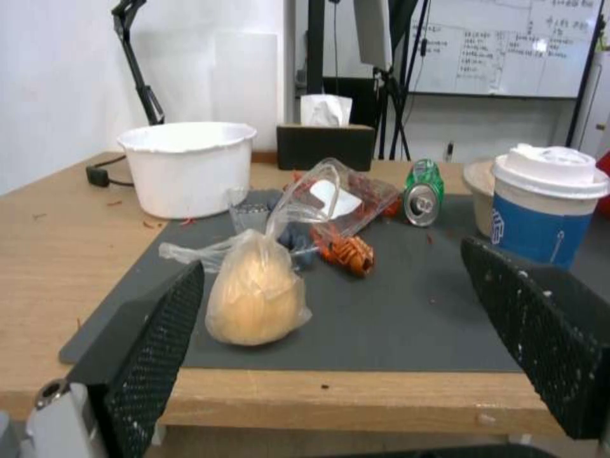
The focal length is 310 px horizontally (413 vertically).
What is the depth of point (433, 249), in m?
0.439
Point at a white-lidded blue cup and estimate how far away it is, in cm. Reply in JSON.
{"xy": [549, 189], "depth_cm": 25.6}
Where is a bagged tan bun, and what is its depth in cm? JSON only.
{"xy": [257, 296], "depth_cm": 25.8}
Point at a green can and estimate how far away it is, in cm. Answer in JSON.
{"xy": [424, 186], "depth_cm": 48.4}
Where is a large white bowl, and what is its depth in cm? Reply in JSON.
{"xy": [185, 164], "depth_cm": 45.7}
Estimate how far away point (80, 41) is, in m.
0.768
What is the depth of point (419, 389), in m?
0.247
